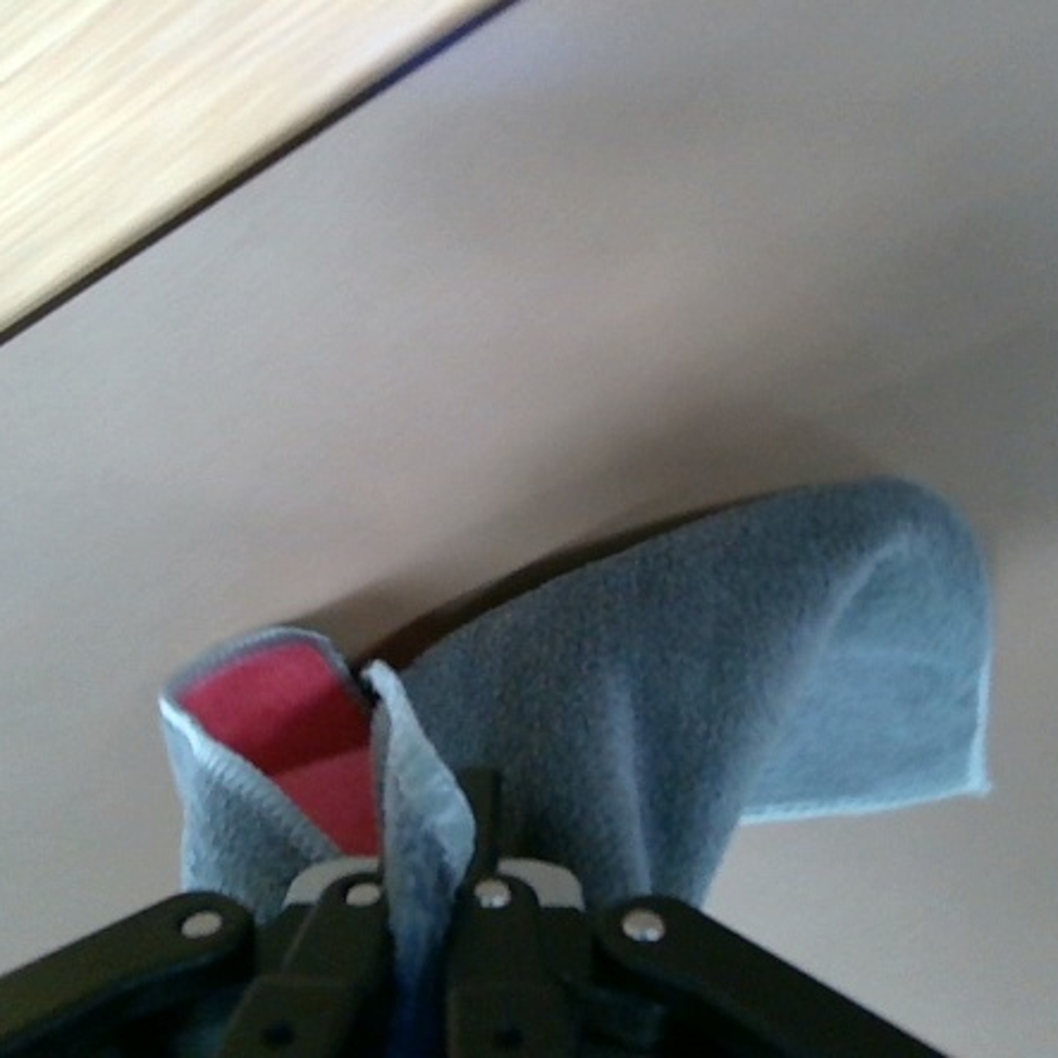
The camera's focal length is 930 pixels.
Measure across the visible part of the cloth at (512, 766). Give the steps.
Actual size ≈ 19.9 cm
Edges: (184, 853), (989, 640)
Size in pixels = √((989 - 184)² + (853 - 640)²) = 833 px
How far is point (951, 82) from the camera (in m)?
0.191
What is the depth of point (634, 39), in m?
0.189
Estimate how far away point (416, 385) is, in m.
0.217
